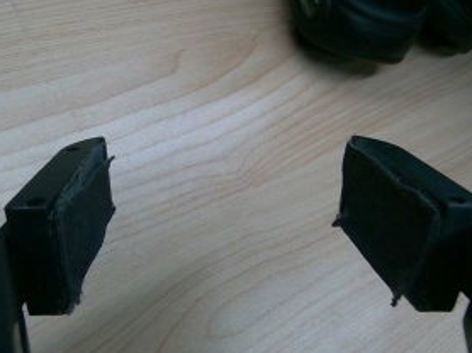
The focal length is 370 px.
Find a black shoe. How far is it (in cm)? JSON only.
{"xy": [359, 5], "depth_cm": 18.8}
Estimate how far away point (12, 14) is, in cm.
18.2
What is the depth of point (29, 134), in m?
0.156
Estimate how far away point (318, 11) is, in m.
0.195
